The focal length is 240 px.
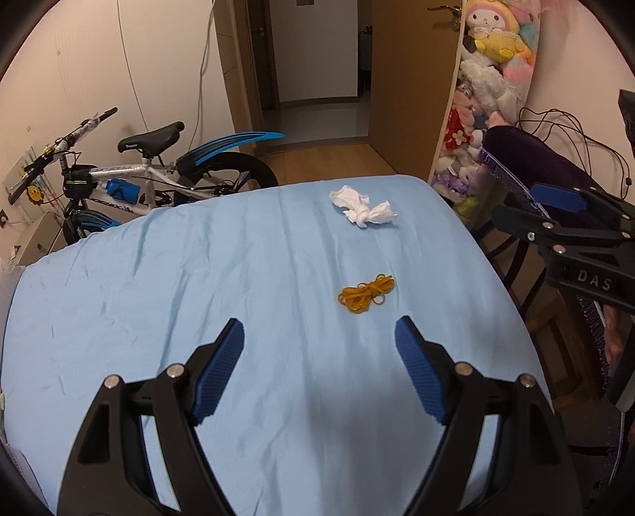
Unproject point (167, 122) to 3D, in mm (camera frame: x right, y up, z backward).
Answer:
(-648, 579, -769)

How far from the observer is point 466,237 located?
0.371m

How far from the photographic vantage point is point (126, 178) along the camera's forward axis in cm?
66.6

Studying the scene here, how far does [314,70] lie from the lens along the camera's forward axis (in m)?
2.021

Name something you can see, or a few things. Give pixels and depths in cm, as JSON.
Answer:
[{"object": "crumpled white tissue", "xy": [363, 208], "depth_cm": 36.9}, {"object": "light blue bed sheet", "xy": [199, 286], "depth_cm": 33.0}]

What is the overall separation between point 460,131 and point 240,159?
744 millimetres

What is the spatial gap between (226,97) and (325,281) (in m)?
0.894

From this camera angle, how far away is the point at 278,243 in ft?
1.228

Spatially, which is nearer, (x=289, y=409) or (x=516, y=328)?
(x=289, y=409)

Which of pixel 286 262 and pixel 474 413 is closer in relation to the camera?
pixel 474 413

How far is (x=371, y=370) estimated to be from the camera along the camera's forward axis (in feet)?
0.824

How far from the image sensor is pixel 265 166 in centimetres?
84.4

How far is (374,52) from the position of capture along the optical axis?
1.096m

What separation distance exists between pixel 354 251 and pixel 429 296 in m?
0.128

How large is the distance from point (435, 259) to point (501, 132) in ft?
1.486

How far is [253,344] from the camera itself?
27.6cm

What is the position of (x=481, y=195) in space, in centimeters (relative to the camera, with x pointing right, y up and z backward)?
(56.9, 22.1, -69.8)

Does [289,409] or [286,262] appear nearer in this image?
[289,409]
